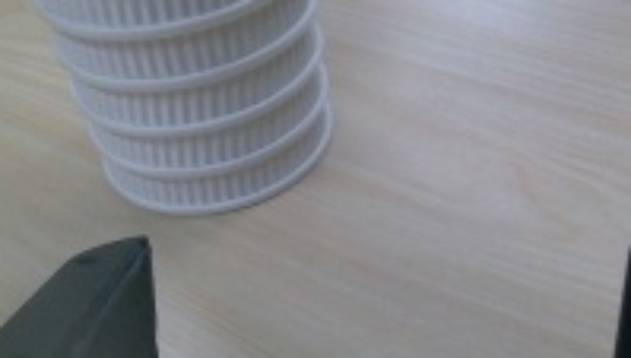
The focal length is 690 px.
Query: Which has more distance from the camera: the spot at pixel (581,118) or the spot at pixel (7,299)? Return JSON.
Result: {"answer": "spot at pixel (581,118)"}
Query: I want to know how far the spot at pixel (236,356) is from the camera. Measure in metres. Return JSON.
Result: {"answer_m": 0.168}
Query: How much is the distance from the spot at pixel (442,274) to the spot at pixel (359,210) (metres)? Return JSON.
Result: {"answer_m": 0.034}
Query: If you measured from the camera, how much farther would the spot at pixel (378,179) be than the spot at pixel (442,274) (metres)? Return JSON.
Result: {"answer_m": 0.032}
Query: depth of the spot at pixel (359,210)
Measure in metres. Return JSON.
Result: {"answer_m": 0.203}
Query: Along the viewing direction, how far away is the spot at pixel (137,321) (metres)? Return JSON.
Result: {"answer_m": 0.088}
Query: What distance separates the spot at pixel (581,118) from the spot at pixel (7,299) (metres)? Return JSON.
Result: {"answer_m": 0.183}
